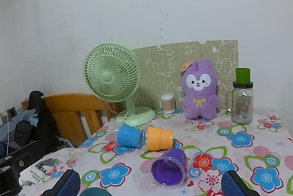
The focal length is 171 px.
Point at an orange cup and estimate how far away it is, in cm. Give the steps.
Position in the image: (159, 138)
Endpoints: (146, 138), (172, 140)
Size in the image = √((172 - 146)² + (140 - 138)²) = 26 px
Actual size ≈ 7.2 cm
Depth = focal length × actual size / size in the image = 171 × 7.2 / 26 = 47.4 cm
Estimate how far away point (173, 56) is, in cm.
65.8
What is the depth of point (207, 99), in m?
0.585
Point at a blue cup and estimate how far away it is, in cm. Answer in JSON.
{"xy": [129, 137], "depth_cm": 49.8}
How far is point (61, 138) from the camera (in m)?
1.103
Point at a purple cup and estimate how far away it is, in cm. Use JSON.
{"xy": [169, 168], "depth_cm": 39.4}
